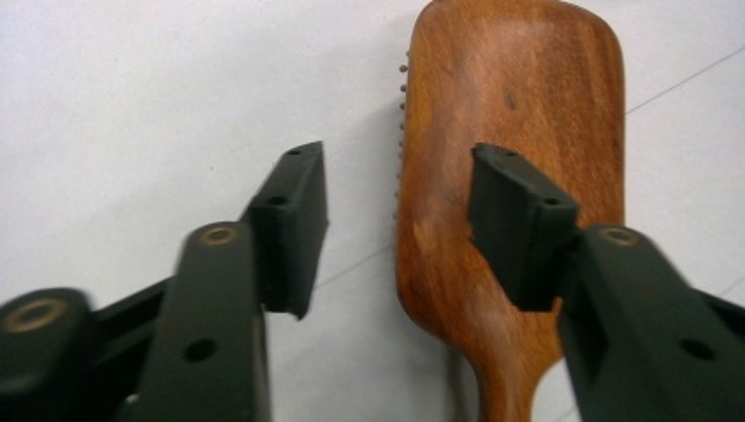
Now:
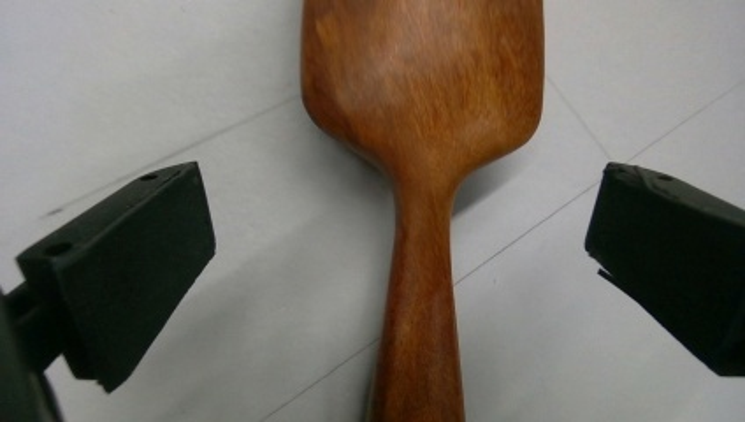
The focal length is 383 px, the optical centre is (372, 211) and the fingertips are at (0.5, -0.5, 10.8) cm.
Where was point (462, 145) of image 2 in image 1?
[549, 350]
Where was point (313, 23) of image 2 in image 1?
[411, 225]
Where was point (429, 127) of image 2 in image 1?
[518, 335]
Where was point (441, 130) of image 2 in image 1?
[530, 338]
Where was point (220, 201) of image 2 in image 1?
[311, 362]
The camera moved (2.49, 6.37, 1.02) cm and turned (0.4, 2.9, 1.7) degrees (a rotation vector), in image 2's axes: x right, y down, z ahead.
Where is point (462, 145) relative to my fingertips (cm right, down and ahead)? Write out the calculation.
Match in image 1: (549, 350)
Lens distortion: small
With the camera's turn undone = (549, 350) rotated by (-0.4, -2.9, -1.7) degrees = (530, 345)
Disparity in y = 345 - 145 = 200 px
Pixels from centre = 345 - 211 = 134 px
Depth = (focal length * move down - pixels from centre * move ahead) / disparity = (383 * 6.37 - 134 * 1.02) / 200 = (2439.71 - 136.68) / 200 = 2303.03 / 200 = 11.5 cm
Right of the camera = (x - centre x) * depth / focal length = (462 - 372) * 11.5 / 383 = 2.7 cm
Down from the camera = (y - centre y) * depth / focal length = (145 - 211) * 11.5 / 383 = -2.0 cm
From the fingertips = (right, down, depth) - fingertips = (2.7, -2.0, 11.5) - (0.5, -0.5, 10.8) = (2.2, -1.5, 0.7) cm
Would closing now pinch that exact spot? maybe
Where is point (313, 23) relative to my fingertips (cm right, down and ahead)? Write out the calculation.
Match in image 1: (411, 225)
Lens distortion: small
With the camera's turn undone = (411, 225) rotated by (-0.4, -2.9, -1.7) degrees = (392, 227)
Disparity in y = 227 - 23 = 204 px
Pixels from centre = 227 - 211 = 16 px
Depth = (focal length * move down - pixels from centre * move ahead) / disparity = (383 * 6.37 - 16 * 1.02) / 204 = (2439.71 - 16.32) / 204 = 2423.39 / 204 = 11.9 cm
Right of the camera = (x - centre x) * depth / focal length = (313 - 372) * 11.9 / 383 = -1.8 cm
Down from the camera = (y - centre y) * depth / focal length = (23 - 211) * 11.9 / 383 = -5.8 cm
From the fingertips = (right, down, depth) - fingertips = (-1.8, -5.8, 11.9) - (0.5, -0.5, 10.8) = (-2.3, -5.3, 1.1) cm
Would closing now pinch that exact spot? no
